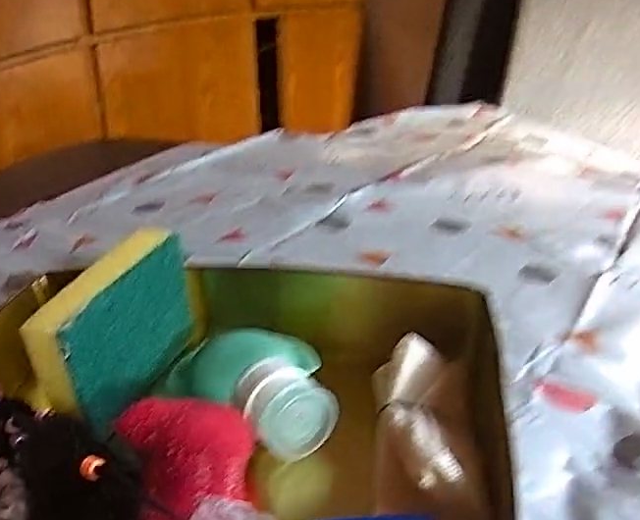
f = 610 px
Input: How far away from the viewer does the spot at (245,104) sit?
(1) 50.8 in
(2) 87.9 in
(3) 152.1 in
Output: 1
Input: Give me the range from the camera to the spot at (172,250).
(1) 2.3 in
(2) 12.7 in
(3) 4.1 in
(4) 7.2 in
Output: 2
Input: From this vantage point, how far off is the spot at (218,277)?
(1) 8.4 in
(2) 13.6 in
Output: 2
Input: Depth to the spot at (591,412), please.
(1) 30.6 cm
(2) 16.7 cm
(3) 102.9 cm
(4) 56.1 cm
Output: 1
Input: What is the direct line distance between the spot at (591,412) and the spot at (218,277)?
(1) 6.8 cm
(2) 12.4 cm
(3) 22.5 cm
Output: 3
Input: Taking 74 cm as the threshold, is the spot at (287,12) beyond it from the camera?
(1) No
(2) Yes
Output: 2
